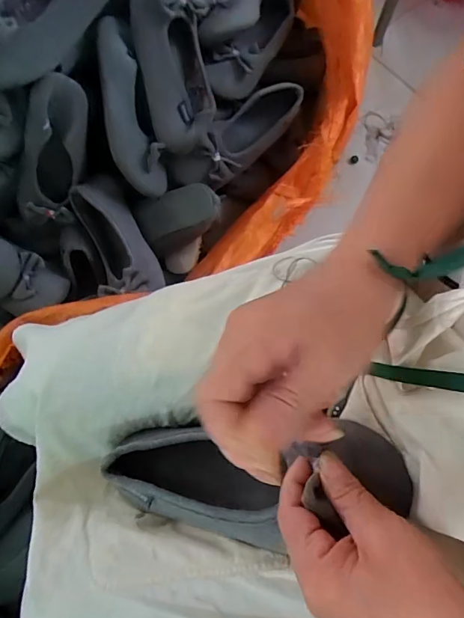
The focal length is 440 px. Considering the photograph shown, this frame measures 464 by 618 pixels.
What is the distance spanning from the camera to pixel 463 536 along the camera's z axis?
0.777 feet

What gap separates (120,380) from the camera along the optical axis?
35.6 centimetres

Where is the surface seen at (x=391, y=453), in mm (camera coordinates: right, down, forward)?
(115, 105, 318)

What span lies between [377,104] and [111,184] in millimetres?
665

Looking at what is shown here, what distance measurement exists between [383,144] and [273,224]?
0.514 metres

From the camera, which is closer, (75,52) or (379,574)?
(379,574)

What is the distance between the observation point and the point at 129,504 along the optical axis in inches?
15.15

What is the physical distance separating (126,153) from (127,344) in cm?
35.8

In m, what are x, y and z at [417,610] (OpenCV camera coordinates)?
(0.092, 0.150, 0.218)

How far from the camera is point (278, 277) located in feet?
1.280

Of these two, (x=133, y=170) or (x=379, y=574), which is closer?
(x=379, y=574)

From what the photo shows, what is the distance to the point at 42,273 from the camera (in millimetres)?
679

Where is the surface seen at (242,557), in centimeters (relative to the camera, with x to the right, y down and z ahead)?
(0.8, 18.6, 32.8)

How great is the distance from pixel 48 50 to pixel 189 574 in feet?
2.029

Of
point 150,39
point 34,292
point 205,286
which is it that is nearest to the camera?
point 205,286

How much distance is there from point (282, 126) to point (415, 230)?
482 millimetres

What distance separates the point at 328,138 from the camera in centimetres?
61.0

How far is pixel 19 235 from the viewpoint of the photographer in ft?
2.347

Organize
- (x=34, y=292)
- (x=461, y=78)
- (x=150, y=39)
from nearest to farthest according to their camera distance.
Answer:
(x=461, y=78) < (x=150, y=39) < (x=34, y=292)

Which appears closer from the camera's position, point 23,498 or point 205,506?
point 205,506

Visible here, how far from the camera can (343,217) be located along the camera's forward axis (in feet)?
1.956

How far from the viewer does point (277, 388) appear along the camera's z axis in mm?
209

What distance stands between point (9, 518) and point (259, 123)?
0.707 m
